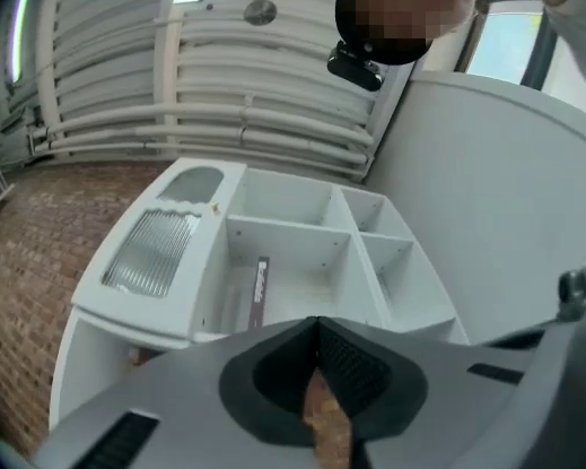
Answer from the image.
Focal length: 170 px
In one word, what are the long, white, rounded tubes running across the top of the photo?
Pipes

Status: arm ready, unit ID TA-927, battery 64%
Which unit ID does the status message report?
The unit ID is TA-927.

More than 40 cm between the camera and the spot at pixel (252, 185)?
Yes

If I'm looking through this camera, how far away is the book at pixel (257, 293)?
The camera is 42.2 cm from the book at pixel (257, 293).

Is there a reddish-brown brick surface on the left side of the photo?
Yes, there is

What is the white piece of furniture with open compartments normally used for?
Storing or displaying things

